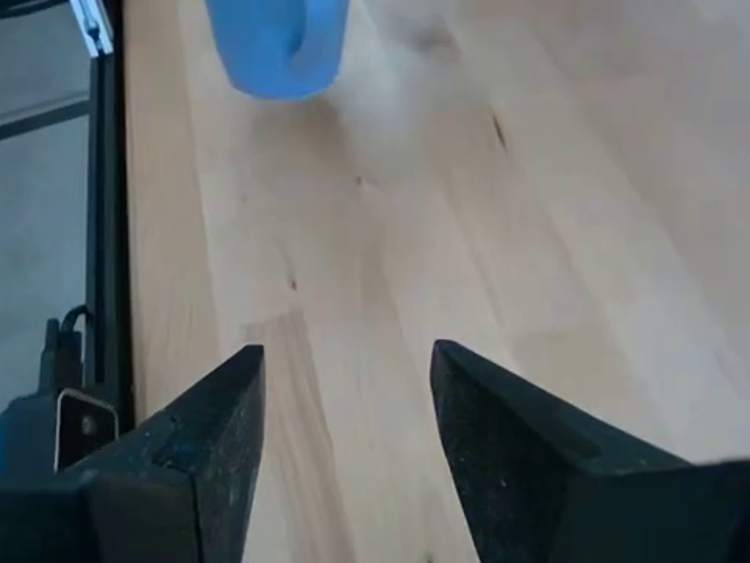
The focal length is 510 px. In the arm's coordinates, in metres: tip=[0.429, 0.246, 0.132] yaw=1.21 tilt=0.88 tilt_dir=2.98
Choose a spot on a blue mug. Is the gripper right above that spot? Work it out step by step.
Blue mug: pixel (278, 36)
Going straight down, the gripper lands at: (400, 468)
Gap right in the picture ~ -0.036 m
Gap up in the picture ~ 0.192 m
Picture right, in the arm's axes = (cos(yaw), sin(yaw)) = (cos(1.21), sin(1.21)) = (0.353, 0.936)
Picture up, in the arm's axes = (-sin(yaw), cos(yaw)) = (-0.936, 0.353)
Move = gap right * picture right + gap up * picture up = -0.036 * (0.353, 0.936) + 0.192 * (-0.936, 0.353) = (-0.192, 0.034) m
New position = tip + move = (0.429, 0.246) + (-0.192, 0.034) = (0.237, 0.280) m
Length of the move = sqrt((-0.192)**2 + 0.034**2) = 0.195 m
Lined up (within 0.02 m)? 0.195 >= 0.02, so no
